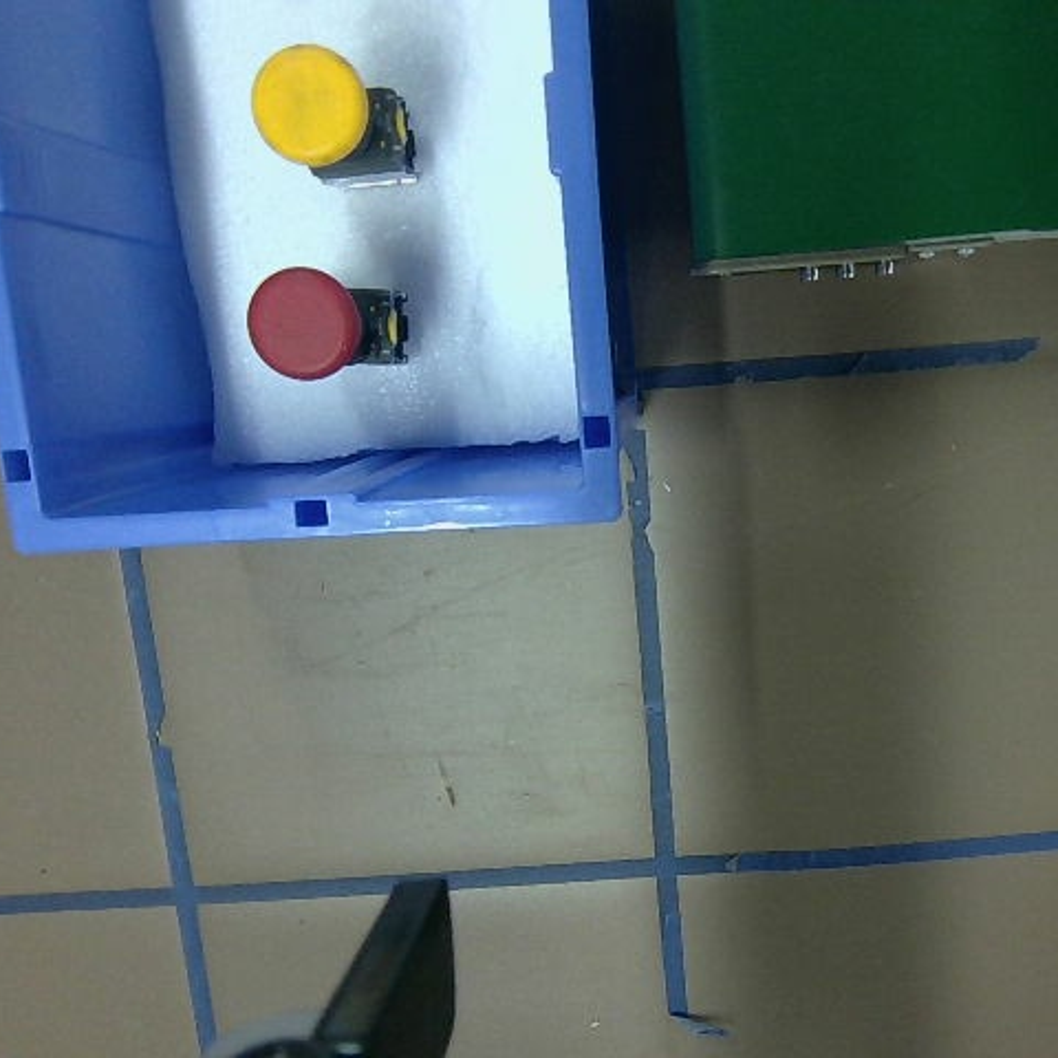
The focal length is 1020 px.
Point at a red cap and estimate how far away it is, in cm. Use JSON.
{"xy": [305, 320], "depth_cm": 35.1}
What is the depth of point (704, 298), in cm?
45.8
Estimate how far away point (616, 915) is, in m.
0.51
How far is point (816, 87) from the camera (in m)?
0.37
